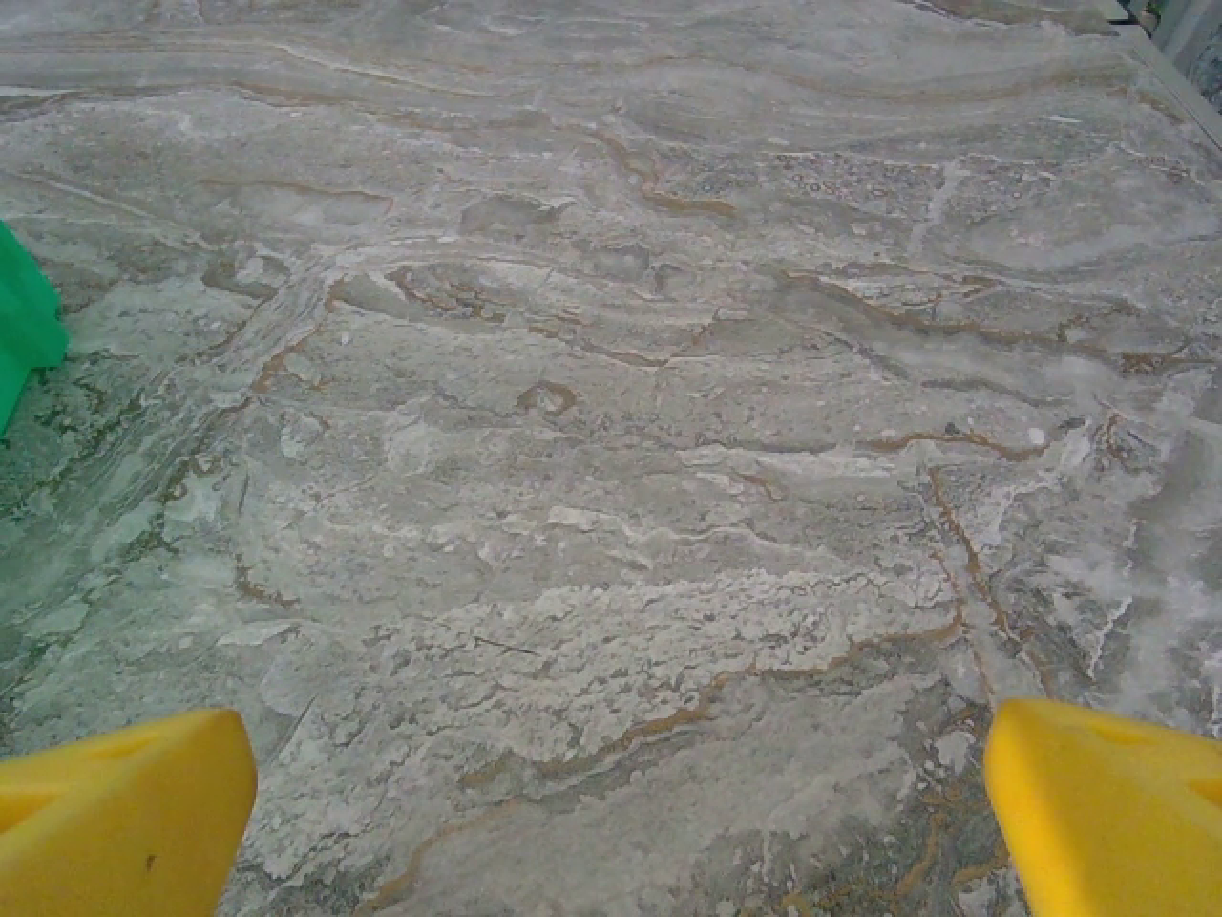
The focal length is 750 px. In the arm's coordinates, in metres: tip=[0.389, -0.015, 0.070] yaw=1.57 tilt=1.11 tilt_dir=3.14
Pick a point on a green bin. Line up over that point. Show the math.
Green bin: pixel (23, 325)
Going straight down, the gripper lands at: (621, 833)
Error right in the picture ≈ -0.151 m
Error up in the picture ≈ 0.116 m
Picture right, in the arm's axes = (cos(yaw), sin(yaw)) = (cos(1.57), sin(1.57)) = (0.001, 1.000)
Picture up, in the arm's axes = (-sin(yaw), cos(yaw)) = (-1.000, 0.001)
Move = error right × picture right + error up × picture up = -0.151 × (0.001, 1.000) + 0.116 × (-1.000, 0.001) = (-0.116, -0.151) m
New position = tip + move = (0.389, -0.015) + (-0.116, -0.151) = (0.273, -0.166) m
Length of the move = √((-0.116)² + (-0.151)²) = 0.190 m
Lined up to begin with (within 0.02 m)? 0.190 ≥ 0.02, so no
